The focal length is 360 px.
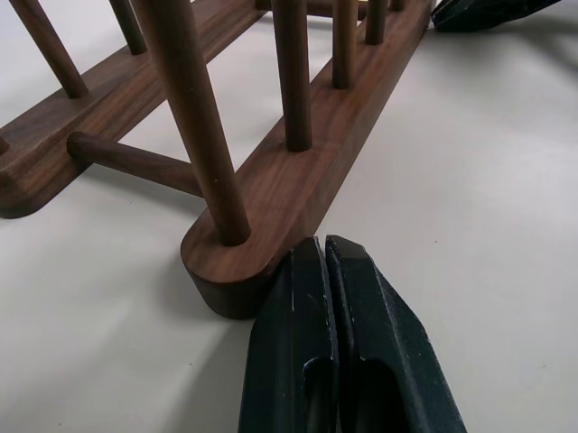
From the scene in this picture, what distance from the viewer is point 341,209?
0.386 ft

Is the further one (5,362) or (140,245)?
(140,245)

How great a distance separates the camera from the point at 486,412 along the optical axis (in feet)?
0.250

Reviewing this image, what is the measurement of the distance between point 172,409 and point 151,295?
0.032 m

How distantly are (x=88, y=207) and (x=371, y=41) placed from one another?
0.133 metres

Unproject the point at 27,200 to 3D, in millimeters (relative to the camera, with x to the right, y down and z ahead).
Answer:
(-93, -6, 125)

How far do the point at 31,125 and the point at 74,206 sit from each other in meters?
0.036

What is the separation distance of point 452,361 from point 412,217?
0.045 meters

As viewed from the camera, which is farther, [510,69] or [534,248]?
[510,69]

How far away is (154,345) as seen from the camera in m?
0.091

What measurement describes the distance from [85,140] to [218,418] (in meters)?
0.109

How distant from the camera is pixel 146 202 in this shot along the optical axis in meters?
0.126

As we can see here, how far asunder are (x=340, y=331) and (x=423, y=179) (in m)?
0.075

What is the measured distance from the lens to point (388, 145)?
136 millimetres

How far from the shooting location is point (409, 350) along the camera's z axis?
0.202 ft

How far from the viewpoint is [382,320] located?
0.214 ft

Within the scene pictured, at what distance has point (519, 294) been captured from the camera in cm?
9.3

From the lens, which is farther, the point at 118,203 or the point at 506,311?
the point at 118,203

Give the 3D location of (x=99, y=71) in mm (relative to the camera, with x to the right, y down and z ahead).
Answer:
(-86, -67, 160)

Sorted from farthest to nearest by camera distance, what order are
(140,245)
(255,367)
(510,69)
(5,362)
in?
(510,69) → (140,245) → (5,362) → (255,367)

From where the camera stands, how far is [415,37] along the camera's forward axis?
0.584ft

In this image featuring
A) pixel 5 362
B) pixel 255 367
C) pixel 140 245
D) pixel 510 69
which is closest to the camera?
pixel 255 367

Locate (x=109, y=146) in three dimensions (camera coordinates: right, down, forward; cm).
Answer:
(-6.6, -2.6, 12.9)
